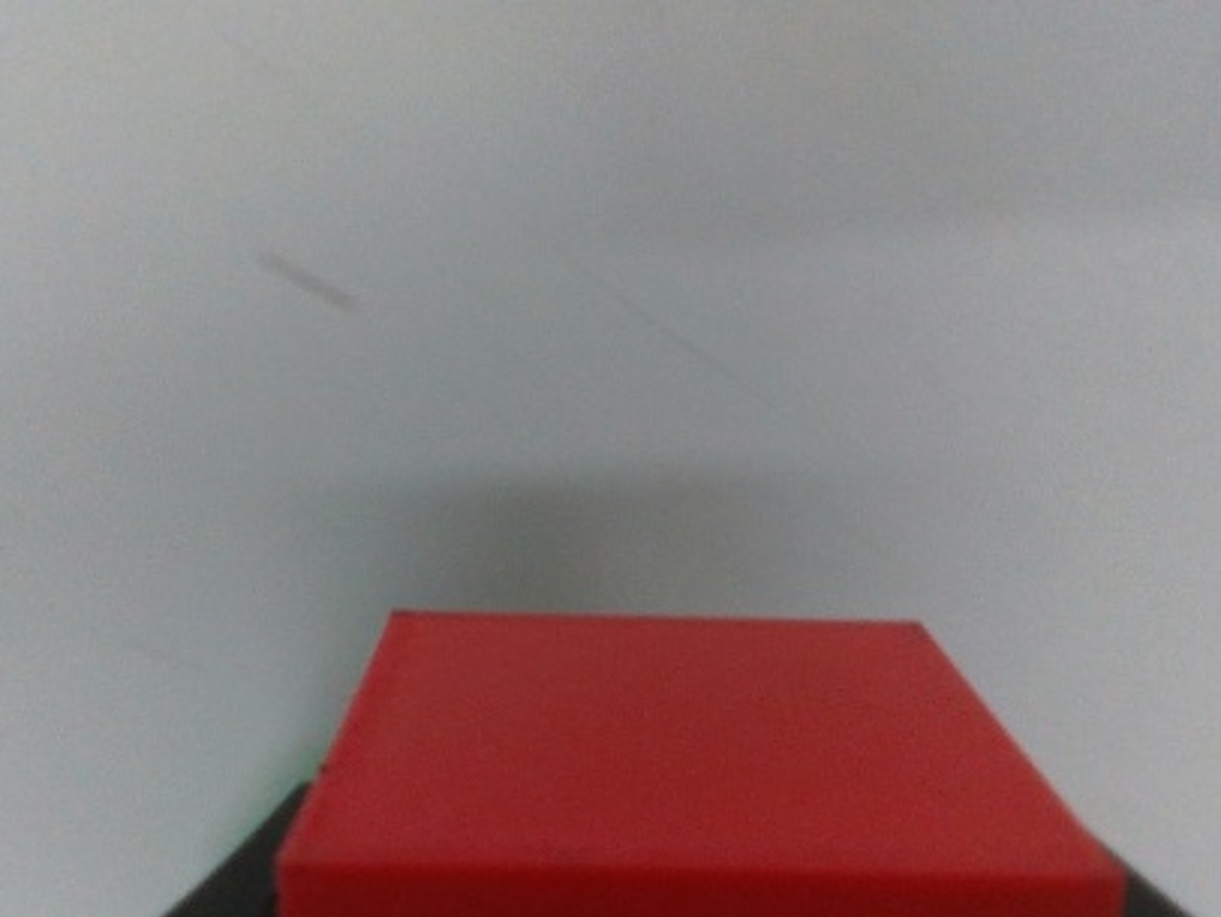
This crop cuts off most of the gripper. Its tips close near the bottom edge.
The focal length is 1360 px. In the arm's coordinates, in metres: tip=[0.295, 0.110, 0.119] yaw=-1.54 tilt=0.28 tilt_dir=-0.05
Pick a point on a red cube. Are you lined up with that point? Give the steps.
Red cube: at (696, 843)
Where the gripper would land: (644, 914)
Gap right in the image ≈ 0.000 m
Gap up in the image ≈ 0.015 m
Image right, in the arm's axes = (cos(yaw), sin(yaw)) = (cos(-1.54), sin(-1.54)) = (0.031, -1.000)
Image up, in the arm's axes = (-sin(yaw), cos(yaw)) = (1.000, 0.031)
Move = gap right * image right + gap up * image up = 0.000 * (0.031, -1.000) + 0.015 * (1.000, 0.031) = (0.015, 0.000) m
Target = tip + move = (0.295, 0.110) + (0.015, 0.000) = (0.310, 0.110) m
Length of the move = sqrt(0.015^2 + 0.000^2) = 0.015 m
Lined up (within 0.02 m)? 0.015 < 0.02, so yes
